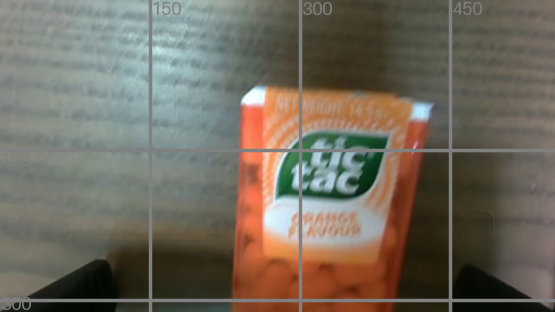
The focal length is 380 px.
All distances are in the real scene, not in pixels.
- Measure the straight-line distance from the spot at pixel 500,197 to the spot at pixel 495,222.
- 0.7 cm
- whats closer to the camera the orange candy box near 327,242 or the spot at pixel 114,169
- the orange candy box near 327,242
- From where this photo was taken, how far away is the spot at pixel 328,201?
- 6.6 cm
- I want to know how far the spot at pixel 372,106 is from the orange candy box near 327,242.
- 2.5 cm
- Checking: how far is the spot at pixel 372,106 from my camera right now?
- 6.3 cm
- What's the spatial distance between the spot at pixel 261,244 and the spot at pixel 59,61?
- 6.6 cm
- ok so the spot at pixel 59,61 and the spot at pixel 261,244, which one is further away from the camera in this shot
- the spot at pixel 59,61
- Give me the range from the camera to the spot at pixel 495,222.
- 10.0 cm
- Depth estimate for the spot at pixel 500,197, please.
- 9.9 cm
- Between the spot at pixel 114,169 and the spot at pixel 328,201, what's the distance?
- 5.8 cm
